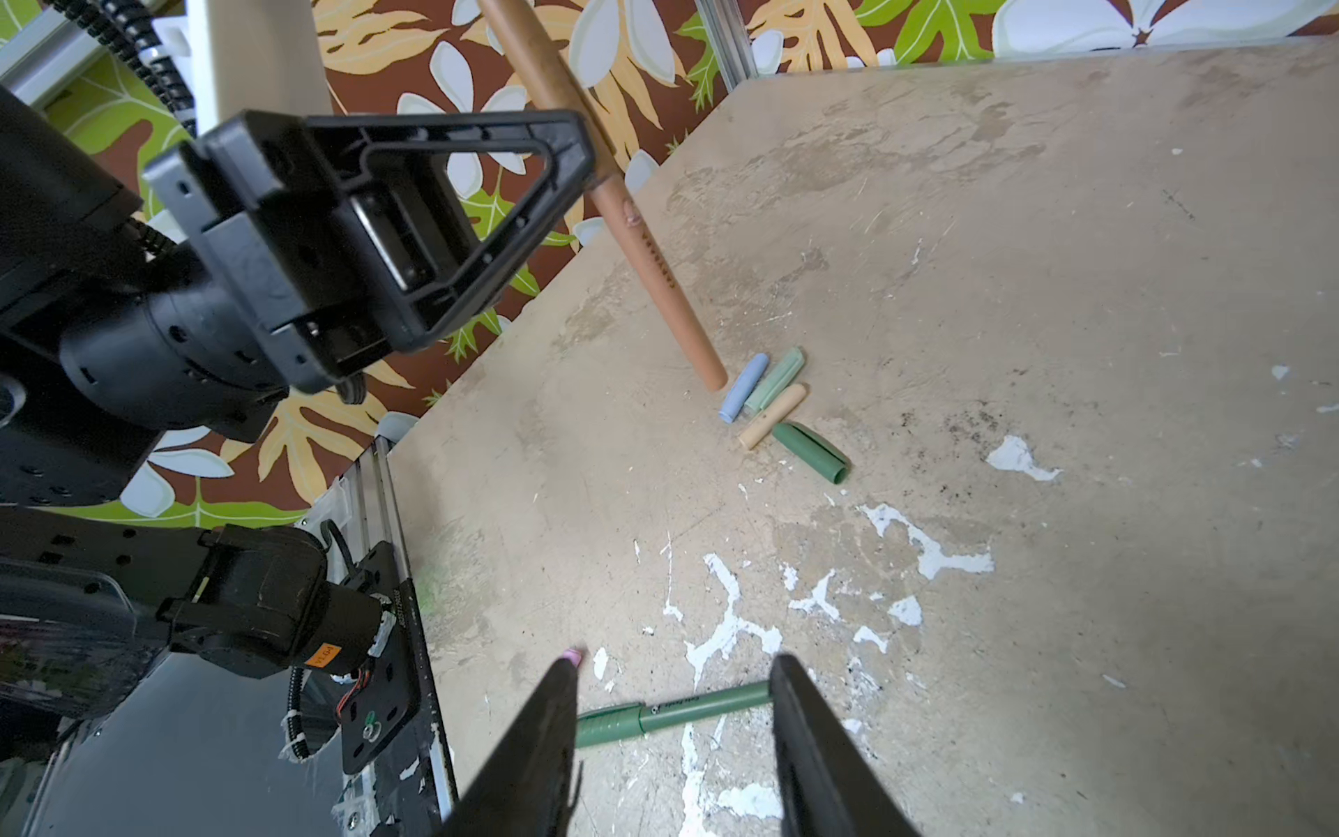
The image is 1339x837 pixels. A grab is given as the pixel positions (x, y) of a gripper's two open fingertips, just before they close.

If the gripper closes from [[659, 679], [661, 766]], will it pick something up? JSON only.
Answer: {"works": true}

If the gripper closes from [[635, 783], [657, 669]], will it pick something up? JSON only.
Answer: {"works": true}

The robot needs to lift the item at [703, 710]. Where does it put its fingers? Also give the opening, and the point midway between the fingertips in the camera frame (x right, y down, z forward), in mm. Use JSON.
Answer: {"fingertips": [[660, 684], [663, 754]], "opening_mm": 33, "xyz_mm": [-4, 163, 271]}

